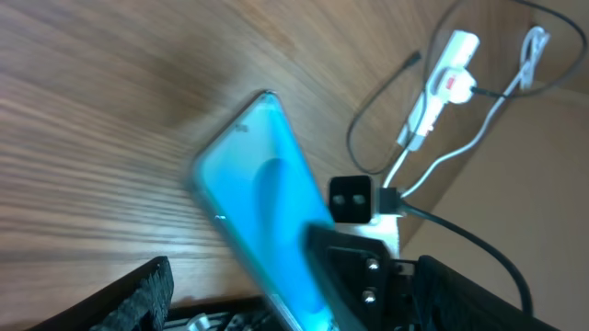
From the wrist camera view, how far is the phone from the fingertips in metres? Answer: 0.057 m.
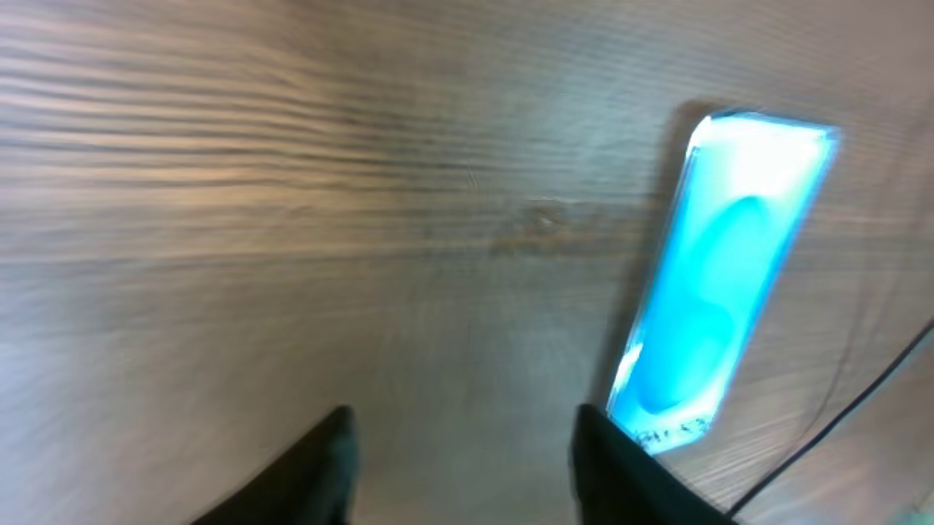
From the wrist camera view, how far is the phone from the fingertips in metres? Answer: 0.129 m.
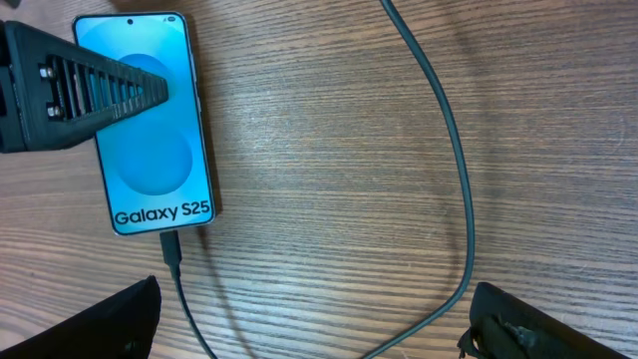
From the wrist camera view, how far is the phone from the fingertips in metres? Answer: 0.168 m.
